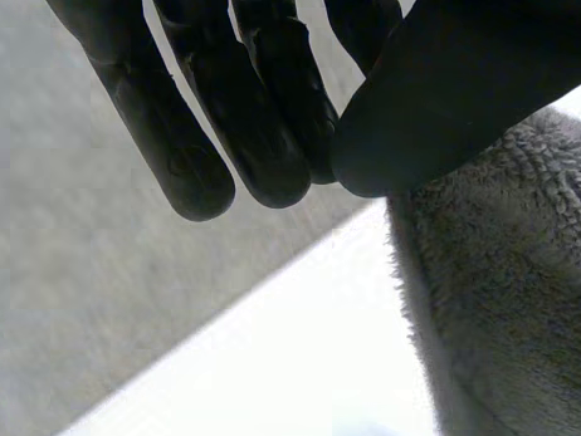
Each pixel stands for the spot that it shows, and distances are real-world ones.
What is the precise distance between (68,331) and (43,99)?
0.27m

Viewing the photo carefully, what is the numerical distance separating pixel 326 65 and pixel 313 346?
37.9 cm

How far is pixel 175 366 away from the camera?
2.001ft

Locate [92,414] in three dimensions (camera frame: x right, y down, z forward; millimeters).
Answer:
(-239, 238, 621)

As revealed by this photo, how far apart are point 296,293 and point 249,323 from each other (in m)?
0.07

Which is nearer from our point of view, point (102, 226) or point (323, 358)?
point (323, 358)

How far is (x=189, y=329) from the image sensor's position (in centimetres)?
66.0

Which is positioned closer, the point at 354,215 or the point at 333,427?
the point at 333,427

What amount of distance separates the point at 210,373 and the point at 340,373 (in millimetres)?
179

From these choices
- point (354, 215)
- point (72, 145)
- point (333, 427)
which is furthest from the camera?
point (354, 215)

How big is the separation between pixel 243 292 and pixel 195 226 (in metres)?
0.11

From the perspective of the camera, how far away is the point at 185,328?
0.66 meters

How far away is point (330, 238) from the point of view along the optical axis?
690 mm

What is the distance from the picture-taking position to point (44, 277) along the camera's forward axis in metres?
0.59

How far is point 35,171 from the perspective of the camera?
1.873 ft

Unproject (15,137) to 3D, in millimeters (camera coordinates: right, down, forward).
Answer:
(-297, -88, 559)

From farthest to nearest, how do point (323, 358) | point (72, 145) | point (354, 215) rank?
point (354, 215), point (72, 145), point (323, 358)

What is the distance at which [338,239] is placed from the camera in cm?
67.1

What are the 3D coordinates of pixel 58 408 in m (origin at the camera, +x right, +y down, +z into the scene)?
(-0.279, 0.231, 0.621)

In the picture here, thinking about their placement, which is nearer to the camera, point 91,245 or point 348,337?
point 348,337

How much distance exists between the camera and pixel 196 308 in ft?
2.17

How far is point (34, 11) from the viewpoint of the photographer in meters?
0.55

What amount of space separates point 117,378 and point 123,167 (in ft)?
0.87
